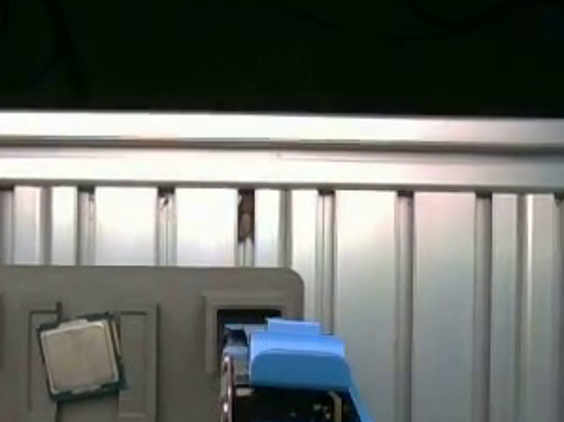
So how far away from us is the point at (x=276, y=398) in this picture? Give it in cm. 12 cm
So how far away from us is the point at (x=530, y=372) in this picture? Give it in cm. 38 cm
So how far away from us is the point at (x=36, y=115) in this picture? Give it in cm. 37 cm
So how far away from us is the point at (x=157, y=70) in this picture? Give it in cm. 121 cm
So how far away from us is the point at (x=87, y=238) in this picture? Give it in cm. 37 cm
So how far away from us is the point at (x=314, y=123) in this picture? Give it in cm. 38 cm
